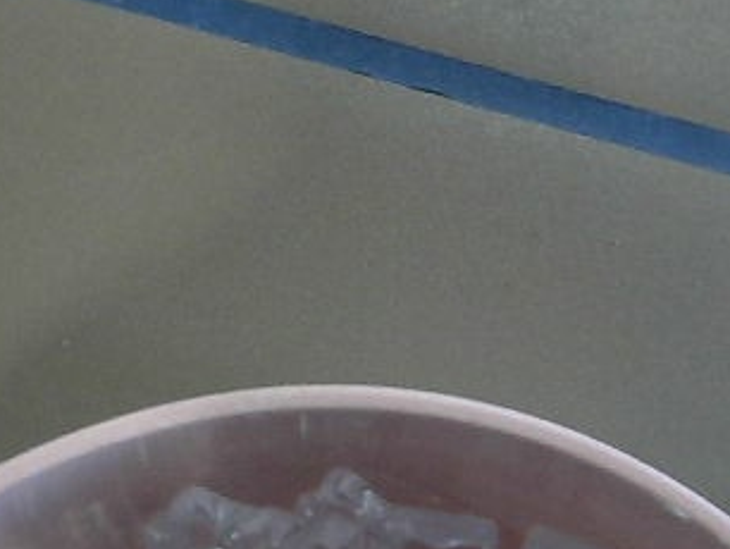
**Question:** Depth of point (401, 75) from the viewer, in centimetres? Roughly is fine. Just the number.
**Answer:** 27

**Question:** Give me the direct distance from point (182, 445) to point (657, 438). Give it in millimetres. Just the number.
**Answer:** 132

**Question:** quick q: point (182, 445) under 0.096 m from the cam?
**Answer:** no

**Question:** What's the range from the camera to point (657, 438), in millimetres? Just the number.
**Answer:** 259

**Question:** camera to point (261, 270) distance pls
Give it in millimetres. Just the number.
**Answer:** 266

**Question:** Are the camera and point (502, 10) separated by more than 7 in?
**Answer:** yes

